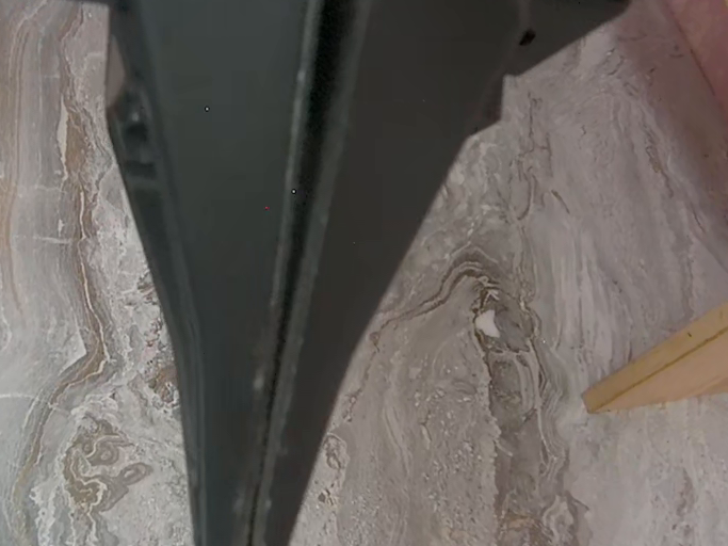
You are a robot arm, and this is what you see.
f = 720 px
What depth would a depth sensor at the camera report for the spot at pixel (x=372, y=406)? Approximately 474 millimeters.
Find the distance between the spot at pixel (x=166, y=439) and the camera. Approximately 406 millimeters.
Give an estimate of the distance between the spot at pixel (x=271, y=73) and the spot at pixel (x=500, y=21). Approximately 27 millimeters.
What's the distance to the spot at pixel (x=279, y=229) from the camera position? Approximately 85 millimeters.
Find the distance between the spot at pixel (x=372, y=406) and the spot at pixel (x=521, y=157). Approximately 273 millimeters.
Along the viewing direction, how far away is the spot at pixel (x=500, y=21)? Approximately 89 millimeters.
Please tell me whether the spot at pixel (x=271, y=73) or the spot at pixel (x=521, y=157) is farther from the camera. The spot at pixel (x=521, y=157).
